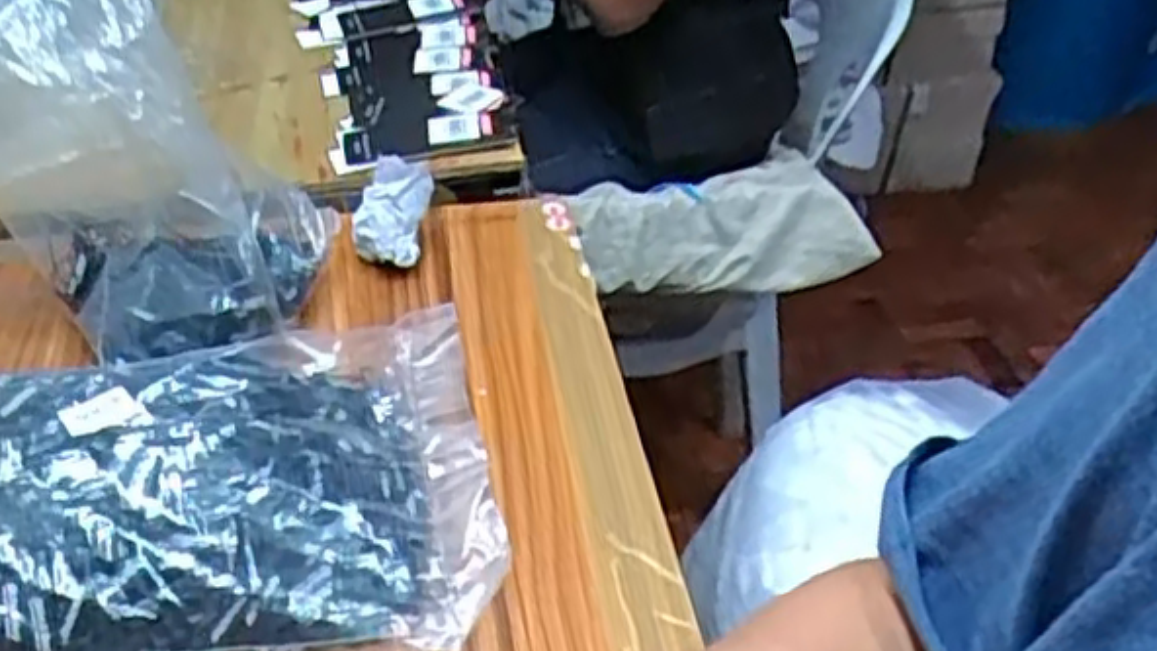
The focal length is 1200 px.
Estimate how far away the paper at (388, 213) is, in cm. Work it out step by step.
Endpoints: (402, 159), (378, 265)
Actual size ≈ 6.4 cm
Size in pixels = √((402 - 378)² + (265 - 159)²) = 109 px
Distance = focal length · actual size / size in pixels = 1200 · 6.4 / 109 = 70.5 cm
